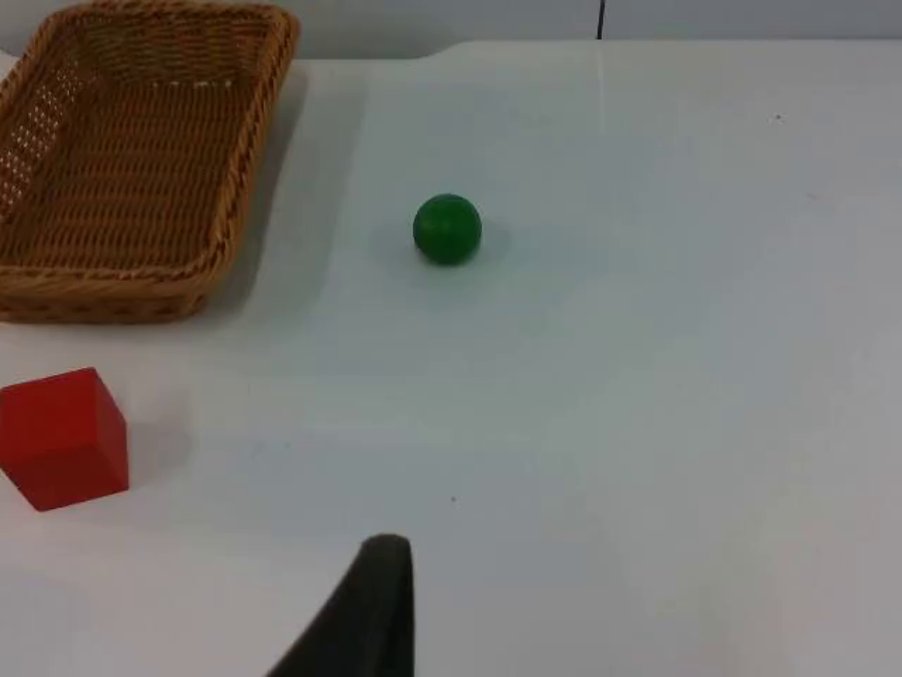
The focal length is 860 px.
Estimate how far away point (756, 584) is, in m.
0.418
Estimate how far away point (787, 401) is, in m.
0.487
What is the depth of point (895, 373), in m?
0.497
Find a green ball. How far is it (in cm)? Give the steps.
Position in the image: (446, 222)
Opposite edges: (447, 195), (447, 264)
Size in pixels = 264 − 195 = 69 px
Real size ≈ 4.3 cm
Distance = focal length × real size ÷ size in pixels = 860 × 4.3 ÷ 69 = 53.6 cm
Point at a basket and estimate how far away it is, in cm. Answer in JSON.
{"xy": [136, 105], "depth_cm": 66.1}
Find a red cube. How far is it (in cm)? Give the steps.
Position in the image: (64, 454)
Opposite edges: (47, 378), (76, 502)
Size in pixels = √((76 − 47)² + (502 − 378)²) = 127 px
Real size ≈ 6.6 cm
Distance = focal length × real size ÷ size in pixels = 860 × 6.6 ÷ 127 = 44.7 cm
